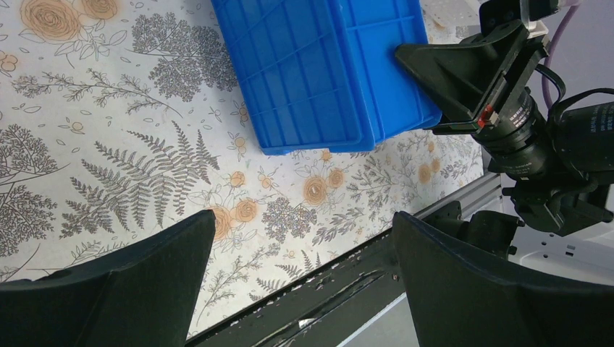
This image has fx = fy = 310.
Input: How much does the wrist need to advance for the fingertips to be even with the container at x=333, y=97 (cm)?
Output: 11.5
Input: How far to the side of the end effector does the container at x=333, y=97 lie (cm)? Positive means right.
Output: 2.1
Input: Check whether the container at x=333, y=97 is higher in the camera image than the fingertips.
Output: yes
